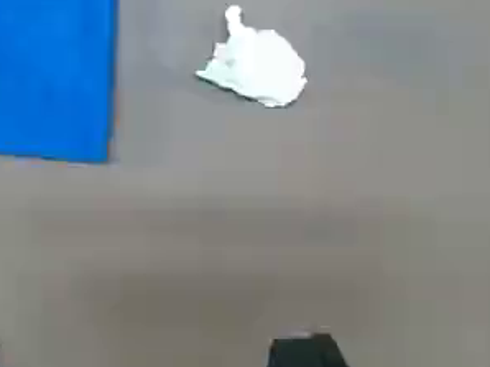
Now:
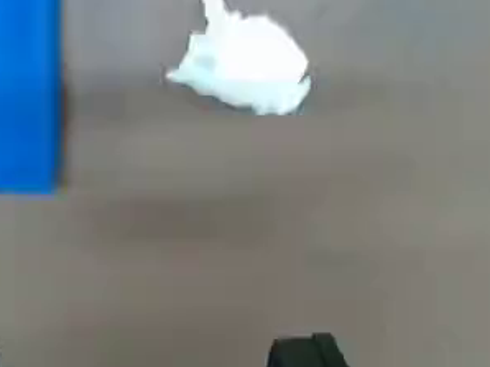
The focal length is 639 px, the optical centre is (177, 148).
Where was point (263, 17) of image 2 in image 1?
[272, 31]
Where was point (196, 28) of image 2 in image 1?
[219, 39]
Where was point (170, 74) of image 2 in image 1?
[199, 72]
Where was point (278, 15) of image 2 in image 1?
[283, 31]
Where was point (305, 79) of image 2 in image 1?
[303, 79]
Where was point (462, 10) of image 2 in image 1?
[426, 32]
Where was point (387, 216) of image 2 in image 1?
[370, 195]
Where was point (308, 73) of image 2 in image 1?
[305, 74]
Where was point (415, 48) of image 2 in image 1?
[390, 60]
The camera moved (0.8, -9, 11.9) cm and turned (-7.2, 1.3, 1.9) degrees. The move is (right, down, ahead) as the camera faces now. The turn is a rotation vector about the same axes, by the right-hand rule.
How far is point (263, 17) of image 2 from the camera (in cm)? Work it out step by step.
In image 1: (272, 31)
Lens distortion: small
With the camera's turn undone = (272, 31) rotated by (7.2, -1.3, -1.9) degrees = (255, -57)
Parallax in y = -57 - 17 = -74 px
Pixels from centre = -57 - 148 = -205 px
Depth = (focal length × move down - pixels from centre × move ahead) / parallax = (639 × (-9) - (-205) × 11.9) / (-74) = (-5751 - (-2439.5)) / (-74) = -3311.5 / (-74) = 44.8 cm
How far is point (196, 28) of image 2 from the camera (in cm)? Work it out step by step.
In image 1: (219, 39)
Lens distortion: small
With the camera's turn undone = (219, 39) rotated by (7.2, -1.3, -1.9) degrees = (200, -47)
Parallax in y = -47 - 28 = -75 px
Pixels from centre = -47 - 148 = -195 px
Depth = (focal length × move down - pixels from centre × move ahead) / parallax = (639 × (-9) - (-195) × 11.9) / (-75) = (-5751 - (-2320.5)) / (-75) = -3430.5 / (-75) = 45.7 cm
